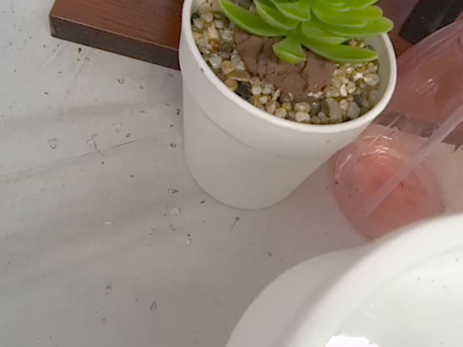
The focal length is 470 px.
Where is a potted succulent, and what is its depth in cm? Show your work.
Position in the image: (283, 48)
Endpoints: (182, 75), (395, 63)
Size in pixels = √((395 − 182)² + (75 − 63)²) = 213 px
Real size ≈ 9.0 cm
Depth = focal length × real size ÷ size in pixels = 470 × 9.0 ÷ 213 = 19.9 cm
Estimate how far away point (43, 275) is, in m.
0.206
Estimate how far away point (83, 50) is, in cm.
27.3
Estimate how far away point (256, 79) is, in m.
0.191
